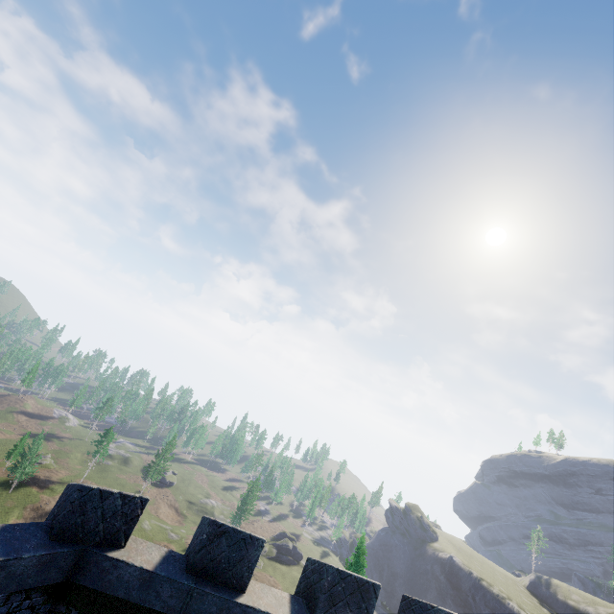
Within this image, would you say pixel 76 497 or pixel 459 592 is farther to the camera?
pixel 459 592

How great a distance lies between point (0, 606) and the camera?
485 cm

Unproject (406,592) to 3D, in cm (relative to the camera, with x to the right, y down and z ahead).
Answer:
(2482, 7135, 7675)

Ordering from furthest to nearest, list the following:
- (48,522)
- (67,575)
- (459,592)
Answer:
(459,592), (48,522), (67,575)

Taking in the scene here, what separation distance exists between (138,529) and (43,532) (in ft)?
240

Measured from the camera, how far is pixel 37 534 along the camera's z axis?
18.2 feet

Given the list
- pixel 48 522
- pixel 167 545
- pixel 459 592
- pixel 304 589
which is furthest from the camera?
pixel 459 592

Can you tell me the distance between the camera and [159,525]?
6638cm

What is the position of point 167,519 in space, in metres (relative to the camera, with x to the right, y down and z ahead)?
(-32.54, 49.53, 71.56)

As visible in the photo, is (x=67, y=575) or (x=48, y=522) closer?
(x=67, y=575)

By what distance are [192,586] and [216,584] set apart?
568 millimetres

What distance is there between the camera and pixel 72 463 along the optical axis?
73.2 metres

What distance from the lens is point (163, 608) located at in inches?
230

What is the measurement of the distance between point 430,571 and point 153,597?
100197 millimetres

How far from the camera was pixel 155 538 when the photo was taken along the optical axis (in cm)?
6019

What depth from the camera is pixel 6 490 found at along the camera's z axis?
53594 mm

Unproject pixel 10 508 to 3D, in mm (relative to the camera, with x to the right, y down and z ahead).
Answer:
(-49447, 33631, 51125)

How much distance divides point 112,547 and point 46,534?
3.87ft

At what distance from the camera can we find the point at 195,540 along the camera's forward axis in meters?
7.00

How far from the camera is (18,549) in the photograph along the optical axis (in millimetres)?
5062

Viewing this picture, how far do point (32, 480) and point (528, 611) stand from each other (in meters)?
104

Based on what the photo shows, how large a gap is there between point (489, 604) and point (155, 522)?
74.7 meters

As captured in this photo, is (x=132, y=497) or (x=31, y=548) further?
(x=132, y=497)
